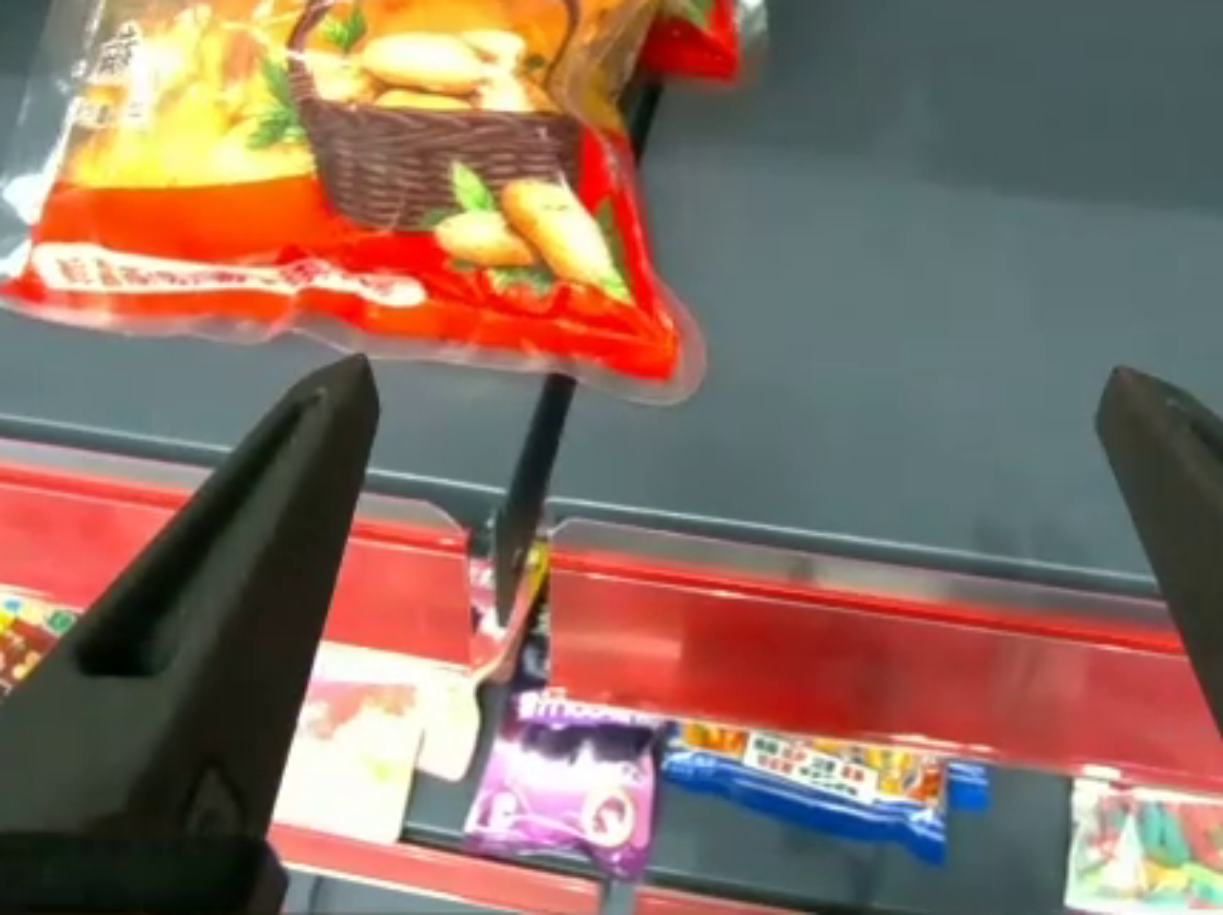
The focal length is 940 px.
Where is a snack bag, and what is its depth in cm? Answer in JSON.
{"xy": [337, 166], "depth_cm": 20.6}
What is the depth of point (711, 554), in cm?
19.6
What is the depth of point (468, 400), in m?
0.216
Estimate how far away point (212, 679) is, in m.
0.080
